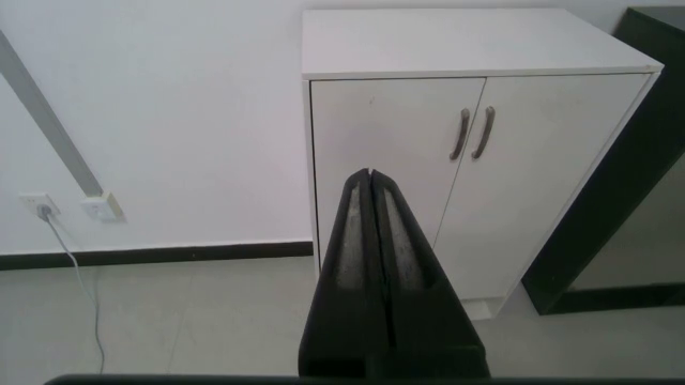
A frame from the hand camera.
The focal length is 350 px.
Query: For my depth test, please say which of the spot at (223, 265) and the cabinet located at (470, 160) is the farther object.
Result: spot at (223, 265)
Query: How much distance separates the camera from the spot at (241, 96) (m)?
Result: 0.878
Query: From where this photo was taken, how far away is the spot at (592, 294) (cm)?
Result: 113.2
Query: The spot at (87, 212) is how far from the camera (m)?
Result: 1.097
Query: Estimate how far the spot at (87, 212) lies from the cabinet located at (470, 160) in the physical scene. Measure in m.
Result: 1.146
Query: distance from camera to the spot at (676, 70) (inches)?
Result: 27.3
